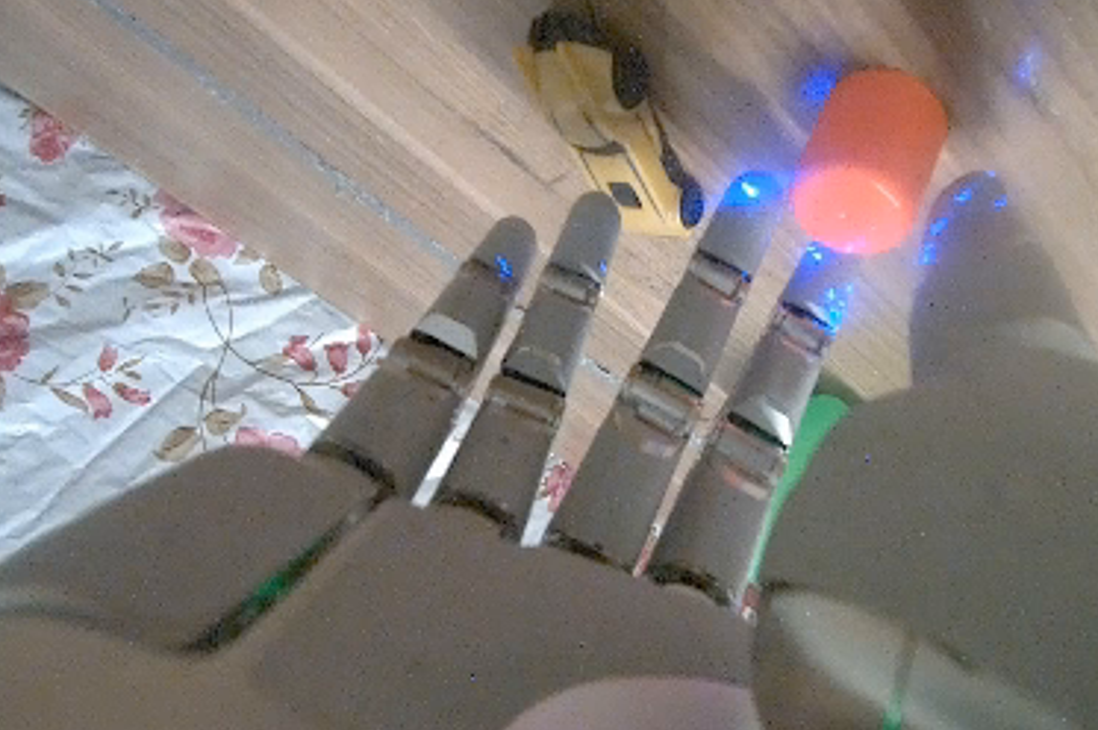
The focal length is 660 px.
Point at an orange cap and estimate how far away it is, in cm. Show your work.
Pixel: (875, 139)
Edge pixels: (811, 138), (929, 185)
Span in the image = sqrt((929 - 811)^2 + (185 - 138)^2) = 127 px
Actual span: about 2.4 cm
Distance from the camera = focal length * actual span / span in the image = 660 * 2.4 / 127 = 12.5 cm
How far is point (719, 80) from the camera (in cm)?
15.5
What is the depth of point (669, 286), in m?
0.247
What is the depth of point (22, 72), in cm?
40.6
